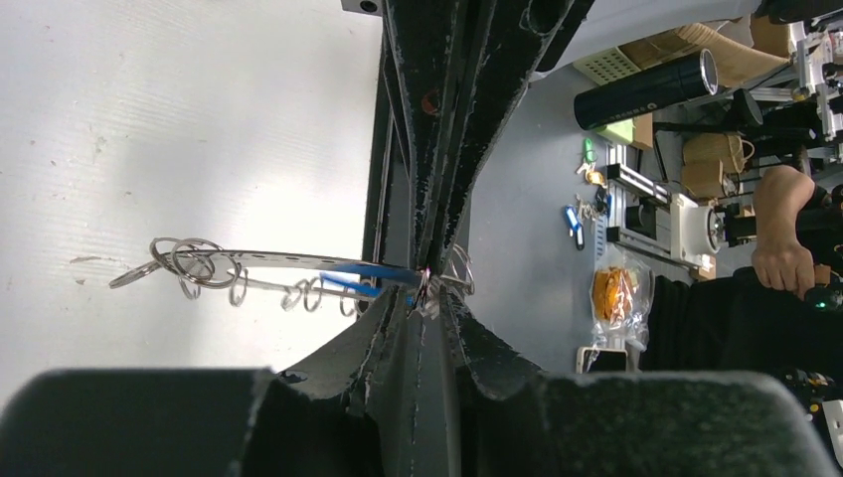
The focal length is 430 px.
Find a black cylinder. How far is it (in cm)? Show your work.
Location: (680, 79)
Endpoints: (639, 73), (652, 110)
Apparent size = √((652 - 639)² + (110 - 73)²) = 39 px
Physical size ≈ 6.5 cm
Distance from the camera = focal length × physical size / apparent size = 430 × 6.5 / 39 = 71.7 cm
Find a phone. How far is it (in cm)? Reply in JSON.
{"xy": [598, 360], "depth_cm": 74.3}
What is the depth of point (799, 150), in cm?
336.3
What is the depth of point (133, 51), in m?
0.34
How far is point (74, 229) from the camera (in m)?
0.31
